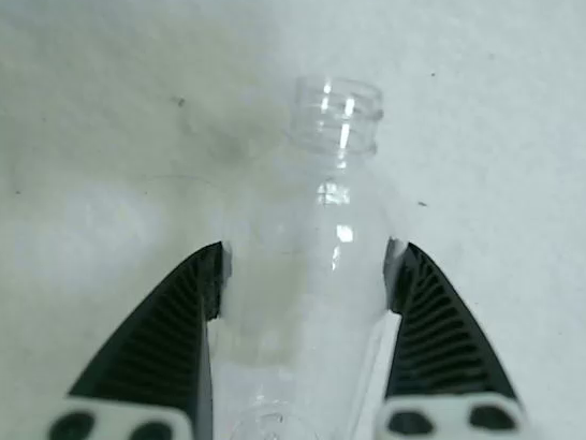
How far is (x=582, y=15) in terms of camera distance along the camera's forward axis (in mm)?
136

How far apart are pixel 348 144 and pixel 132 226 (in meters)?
0.068

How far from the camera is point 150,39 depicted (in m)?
0.130

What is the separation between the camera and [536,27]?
0.445 ft

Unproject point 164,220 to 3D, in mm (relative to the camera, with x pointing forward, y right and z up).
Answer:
(147, -38, 0)

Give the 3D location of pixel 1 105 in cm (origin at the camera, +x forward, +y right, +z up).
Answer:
(13.2, -7.7, 3.1)

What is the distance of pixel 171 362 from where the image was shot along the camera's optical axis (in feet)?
0.310

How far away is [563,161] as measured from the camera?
0.150 metres

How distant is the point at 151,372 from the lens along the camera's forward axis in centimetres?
9.1

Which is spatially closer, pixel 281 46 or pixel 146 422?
pixel 146 422

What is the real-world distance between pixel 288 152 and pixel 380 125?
2.9 centimetres

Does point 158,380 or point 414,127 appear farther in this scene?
point 414,127

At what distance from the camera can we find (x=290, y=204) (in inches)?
5.36

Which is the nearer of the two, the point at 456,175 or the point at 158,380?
the point at 158,380

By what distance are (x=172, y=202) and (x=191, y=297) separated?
0.134 ft

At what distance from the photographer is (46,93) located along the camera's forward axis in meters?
0.132

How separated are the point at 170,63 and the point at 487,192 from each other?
10.3 cm

